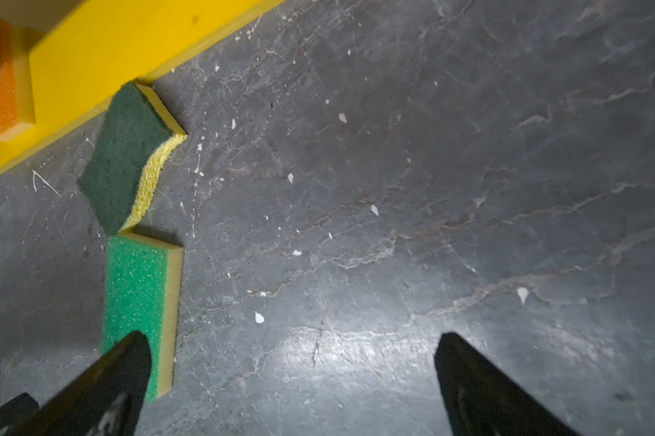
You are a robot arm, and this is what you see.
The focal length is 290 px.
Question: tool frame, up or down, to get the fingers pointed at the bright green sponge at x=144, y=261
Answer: Down

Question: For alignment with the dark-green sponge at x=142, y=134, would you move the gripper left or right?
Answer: Left

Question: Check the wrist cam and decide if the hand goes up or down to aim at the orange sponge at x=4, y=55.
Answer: Up

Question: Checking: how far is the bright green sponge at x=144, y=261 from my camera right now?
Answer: Roughly 9.4 inches

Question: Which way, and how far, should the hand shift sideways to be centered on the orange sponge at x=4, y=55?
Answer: Left: 12.3 inches

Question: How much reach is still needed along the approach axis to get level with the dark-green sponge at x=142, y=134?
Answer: Roughly 6.5 inches

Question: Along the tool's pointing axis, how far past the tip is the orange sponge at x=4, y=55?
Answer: Roughly 11.3 inches

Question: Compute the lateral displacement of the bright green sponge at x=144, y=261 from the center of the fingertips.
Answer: Left: 4.6 inches

